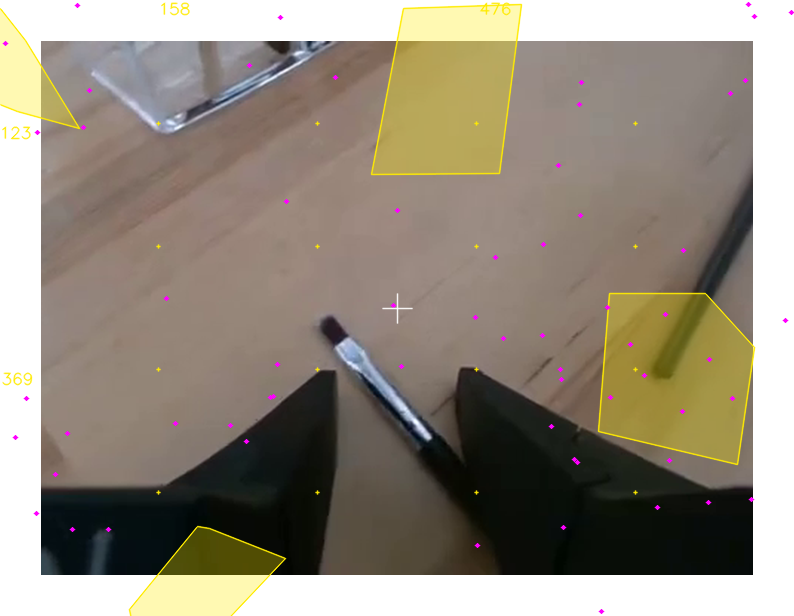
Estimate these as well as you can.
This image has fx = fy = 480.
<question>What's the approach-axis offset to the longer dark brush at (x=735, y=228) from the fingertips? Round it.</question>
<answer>2 cm</answer>
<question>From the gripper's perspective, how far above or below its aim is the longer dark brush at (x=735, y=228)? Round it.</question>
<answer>Up by 3 cm</answer>
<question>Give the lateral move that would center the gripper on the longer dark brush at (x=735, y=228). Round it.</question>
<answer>Right by 8 cm</answer>
